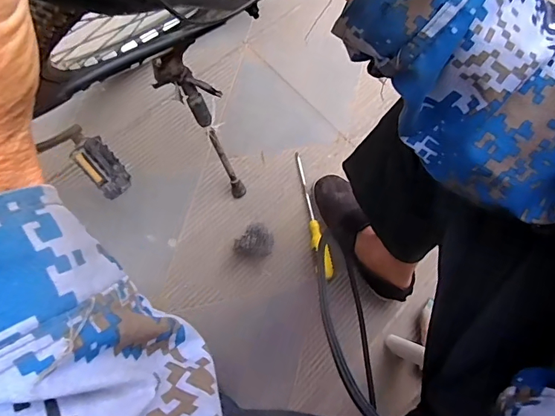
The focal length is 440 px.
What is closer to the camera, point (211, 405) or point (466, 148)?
point (211, 405)

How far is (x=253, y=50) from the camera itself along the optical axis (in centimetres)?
90.0

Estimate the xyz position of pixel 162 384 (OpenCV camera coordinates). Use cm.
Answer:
(-4.9, 7.6, 18.7)

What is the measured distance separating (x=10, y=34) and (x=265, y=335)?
65.7 cm

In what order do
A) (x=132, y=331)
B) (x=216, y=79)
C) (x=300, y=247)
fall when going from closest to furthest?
(x=132, y=331), (x=300, y=247), (x=216, y=79)

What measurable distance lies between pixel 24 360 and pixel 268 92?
2.629 feet

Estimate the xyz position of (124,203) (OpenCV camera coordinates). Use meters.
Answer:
(-0.266, -0.008, 0.759)

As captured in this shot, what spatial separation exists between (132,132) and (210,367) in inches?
27.23

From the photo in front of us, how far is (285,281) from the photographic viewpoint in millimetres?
772

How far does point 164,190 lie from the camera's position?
0.794 meters

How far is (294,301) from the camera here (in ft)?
2.510

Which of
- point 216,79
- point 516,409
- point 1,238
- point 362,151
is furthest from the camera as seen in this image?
point 216,79

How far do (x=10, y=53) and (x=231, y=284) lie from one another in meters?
0.636

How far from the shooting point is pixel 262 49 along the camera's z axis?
89.7 cm

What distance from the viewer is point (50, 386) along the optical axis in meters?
0.141

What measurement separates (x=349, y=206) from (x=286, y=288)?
0.599 feet

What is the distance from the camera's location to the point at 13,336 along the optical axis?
0.140 metres

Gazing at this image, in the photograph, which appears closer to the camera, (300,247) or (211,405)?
(211,405)

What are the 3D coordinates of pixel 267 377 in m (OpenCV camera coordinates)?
(-0.016, 0.272, 0.697)

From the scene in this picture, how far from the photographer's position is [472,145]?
0.289 meters

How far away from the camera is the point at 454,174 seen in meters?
0.318

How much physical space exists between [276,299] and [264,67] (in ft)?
1.547

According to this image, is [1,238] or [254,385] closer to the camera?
[1,238]
